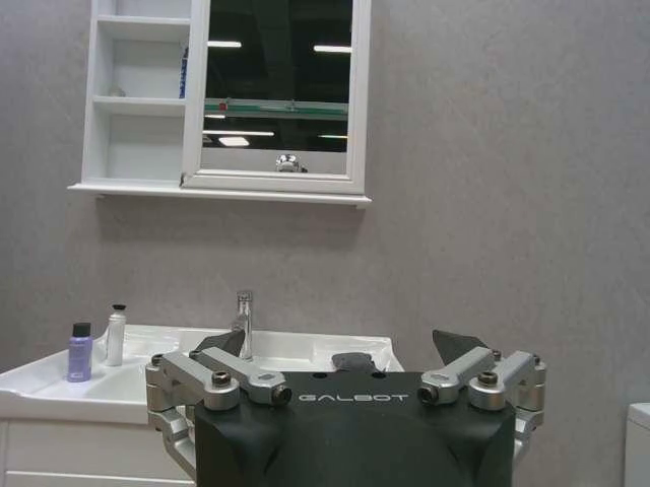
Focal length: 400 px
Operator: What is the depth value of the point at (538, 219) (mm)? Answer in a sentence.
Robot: The camera sees the point at (538, 219) at a depth of 1063 millimeters.
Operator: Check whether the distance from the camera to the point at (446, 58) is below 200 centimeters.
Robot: Yes
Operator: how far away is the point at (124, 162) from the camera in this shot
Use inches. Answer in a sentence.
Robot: The point at (124, 162) is at a depth of 42.8 inches.
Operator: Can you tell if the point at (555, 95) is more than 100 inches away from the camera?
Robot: No
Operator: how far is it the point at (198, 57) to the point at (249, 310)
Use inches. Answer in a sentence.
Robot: As the crow flies, the point at (198, 57) to the point at (249, 310) is 25.7 inches.
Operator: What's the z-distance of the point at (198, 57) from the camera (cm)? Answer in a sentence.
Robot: The point at (198, 57) appears at a camera distance of 99.3 centimeters.
